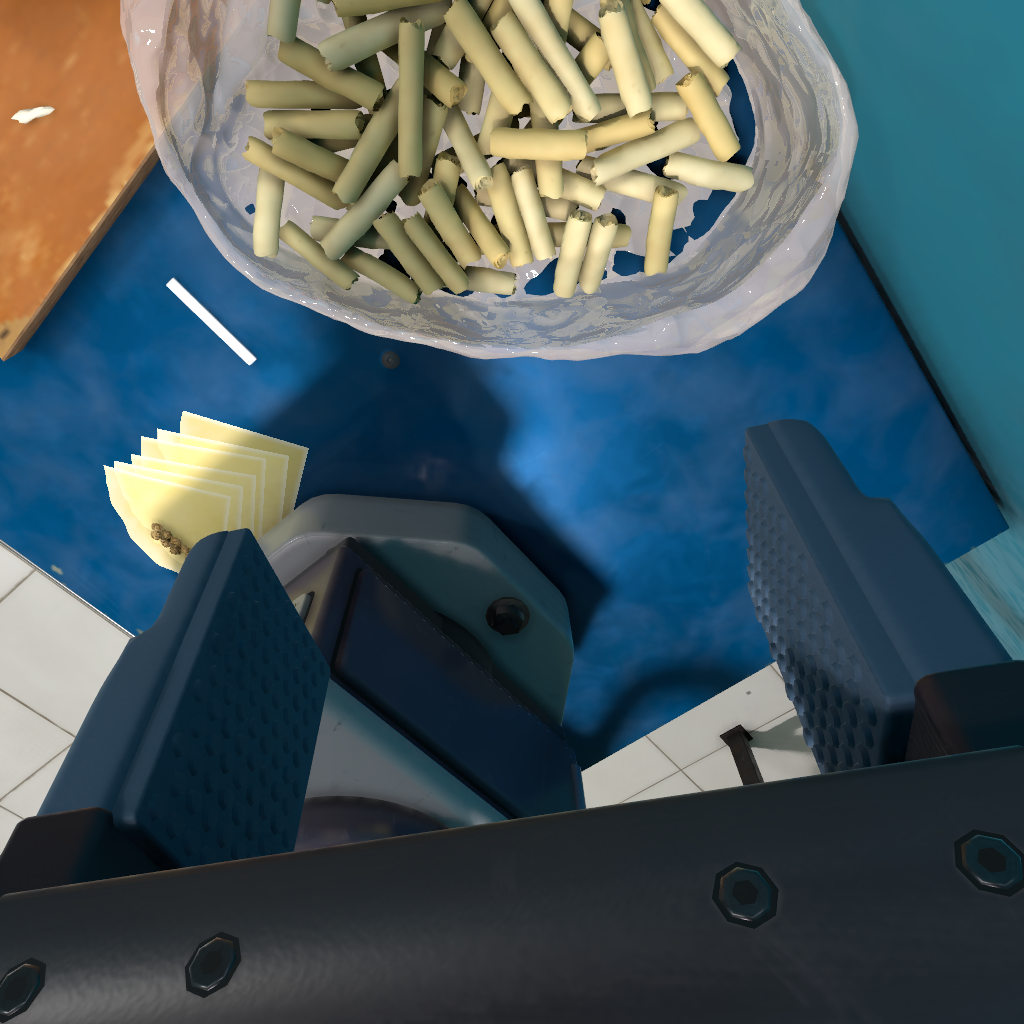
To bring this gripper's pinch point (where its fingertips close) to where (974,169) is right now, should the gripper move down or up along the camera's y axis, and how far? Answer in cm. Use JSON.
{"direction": "up", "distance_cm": 11.8}

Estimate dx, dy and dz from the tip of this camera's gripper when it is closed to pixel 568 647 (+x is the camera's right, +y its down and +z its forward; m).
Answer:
(0.034, 0.073, 0.321)

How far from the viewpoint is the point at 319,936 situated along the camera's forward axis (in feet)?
0.20

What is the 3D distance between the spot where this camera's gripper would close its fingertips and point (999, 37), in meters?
0.18

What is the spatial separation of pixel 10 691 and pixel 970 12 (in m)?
1.76

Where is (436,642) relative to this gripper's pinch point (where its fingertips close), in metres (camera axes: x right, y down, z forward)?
(-0.040, 0.060, 0.264)

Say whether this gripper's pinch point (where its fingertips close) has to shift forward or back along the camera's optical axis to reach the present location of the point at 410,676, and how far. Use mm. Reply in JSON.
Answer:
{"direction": "forward", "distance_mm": 225}

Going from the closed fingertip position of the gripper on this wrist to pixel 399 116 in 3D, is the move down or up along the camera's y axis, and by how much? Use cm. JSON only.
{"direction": "up", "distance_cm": 18.2}

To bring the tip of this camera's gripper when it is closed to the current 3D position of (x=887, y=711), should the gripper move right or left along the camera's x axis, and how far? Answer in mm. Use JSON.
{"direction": "right", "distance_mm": 38}

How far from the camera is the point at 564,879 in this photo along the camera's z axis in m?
0.06

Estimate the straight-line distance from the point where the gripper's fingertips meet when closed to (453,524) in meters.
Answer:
0.30

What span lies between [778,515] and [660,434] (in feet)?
1.11

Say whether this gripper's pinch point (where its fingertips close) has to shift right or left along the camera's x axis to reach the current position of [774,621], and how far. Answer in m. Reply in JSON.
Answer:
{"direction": "right", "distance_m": 0.041}

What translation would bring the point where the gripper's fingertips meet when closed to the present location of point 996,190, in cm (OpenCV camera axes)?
(15.2, -11.0, 10.3)

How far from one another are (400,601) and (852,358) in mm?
281

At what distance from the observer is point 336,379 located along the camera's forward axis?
0.41 meters

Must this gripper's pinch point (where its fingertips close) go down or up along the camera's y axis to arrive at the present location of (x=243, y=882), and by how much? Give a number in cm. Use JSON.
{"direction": "down", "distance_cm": 2.4}

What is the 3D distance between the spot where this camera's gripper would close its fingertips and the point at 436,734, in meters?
0.24

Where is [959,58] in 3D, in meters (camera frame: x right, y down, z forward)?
(0.124, -0.125, 0.206)

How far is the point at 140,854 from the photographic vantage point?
8.7 cm
